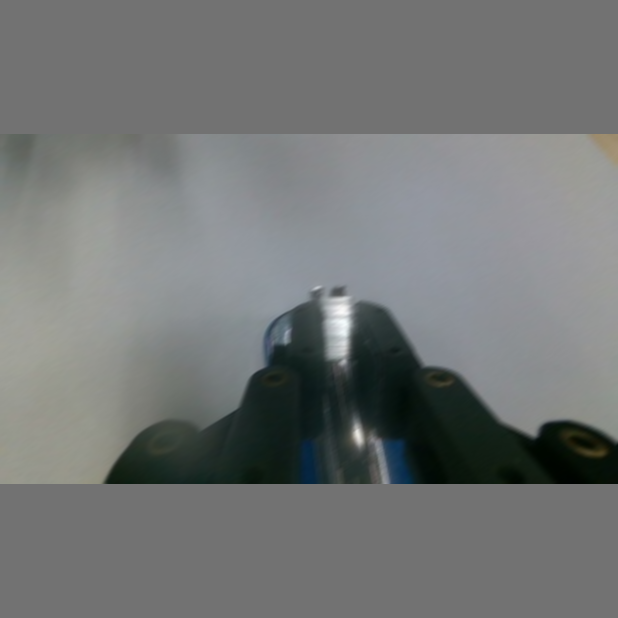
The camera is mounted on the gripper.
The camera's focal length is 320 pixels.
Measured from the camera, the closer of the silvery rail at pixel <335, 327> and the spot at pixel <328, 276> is the silvery rail at pixel <335, 327>.
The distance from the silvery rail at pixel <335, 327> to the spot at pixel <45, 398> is 14.2 centimetres.
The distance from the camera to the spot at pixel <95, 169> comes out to 21.7 centimetres.
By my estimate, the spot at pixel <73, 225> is 19.3 centimetres from the camera.
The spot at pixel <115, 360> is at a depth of 15.4 centimetres.
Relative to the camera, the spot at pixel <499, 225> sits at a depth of 20.0 centimetres.
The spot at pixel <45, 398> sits 14.5 centimetres from the camera.
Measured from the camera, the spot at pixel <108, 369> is 15.2 centimetres away.
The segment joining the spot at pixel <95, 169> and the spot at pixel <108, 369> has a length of 15.0 centimetres.
